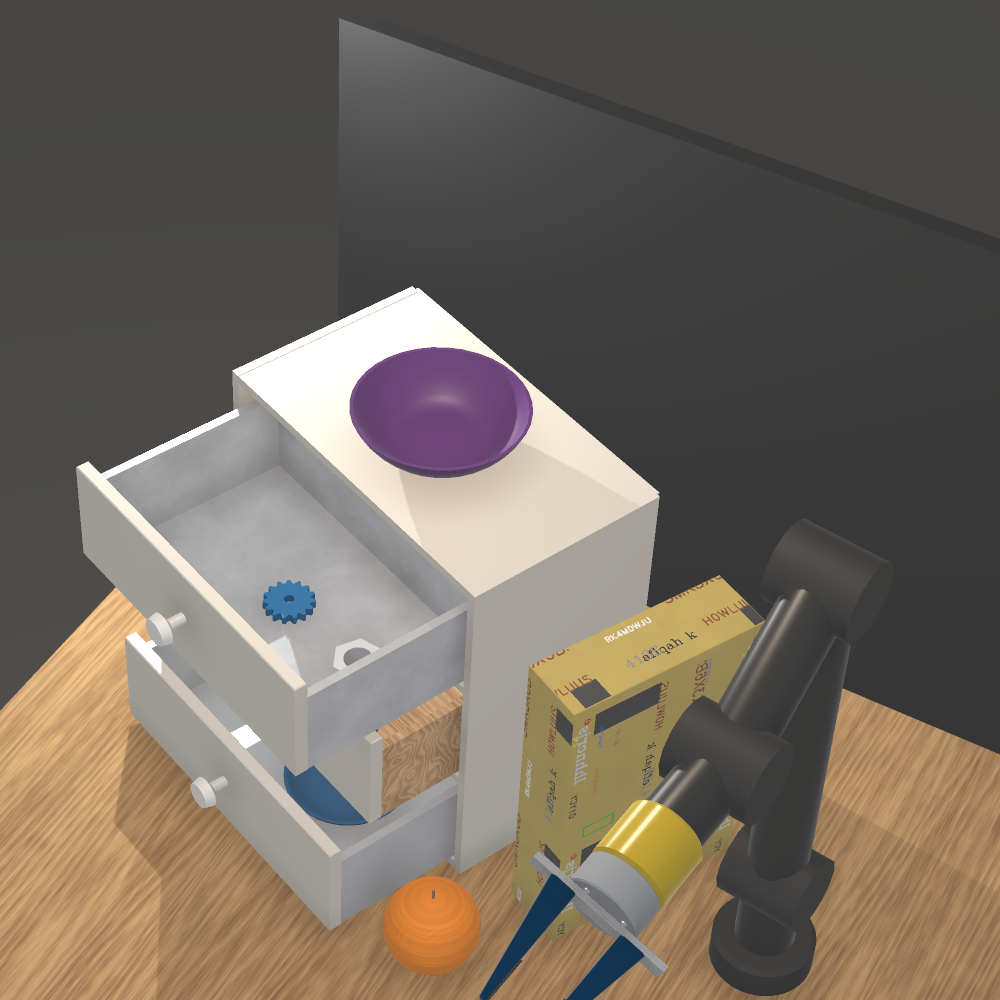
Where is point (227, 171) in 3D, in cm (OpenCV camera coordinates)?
(-43.6, -52.6, 429.1)

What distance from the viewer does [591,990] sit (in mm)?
1827

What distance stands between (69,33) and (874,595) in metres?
2.911

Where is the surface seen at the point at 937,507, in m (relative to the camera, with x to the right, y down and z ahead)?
(0.420, 0.007, 2.576)

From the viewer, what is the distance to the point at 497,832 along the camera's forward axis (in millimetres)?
2341

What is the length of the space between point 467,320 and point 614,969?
1041 mm

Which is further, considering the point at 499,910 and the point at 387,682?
the point at 499,910

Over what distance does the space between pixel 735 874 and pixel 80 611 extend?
1588 millimetres

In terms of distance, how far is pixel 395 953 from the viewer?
223.3 centimetres

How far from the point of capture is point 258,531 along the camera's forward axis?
2.298m

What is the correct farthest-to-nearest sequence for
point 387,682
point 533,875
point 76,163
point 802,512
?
point 76,163 > point 802,512 > point 533,875 > point 387,682

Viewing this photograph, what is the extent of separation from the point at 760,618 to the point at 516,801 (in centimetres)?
30.1

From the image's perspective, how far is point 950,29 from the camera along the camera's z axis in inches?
184.05

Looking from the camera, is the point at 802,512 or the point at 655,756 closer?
the point at 655,756

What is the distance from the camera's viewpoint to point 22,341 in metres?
3.971

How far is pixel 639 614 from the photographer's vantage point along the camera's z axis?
2172 millimetres

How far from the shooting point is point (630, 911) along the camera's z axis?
183.4 cm
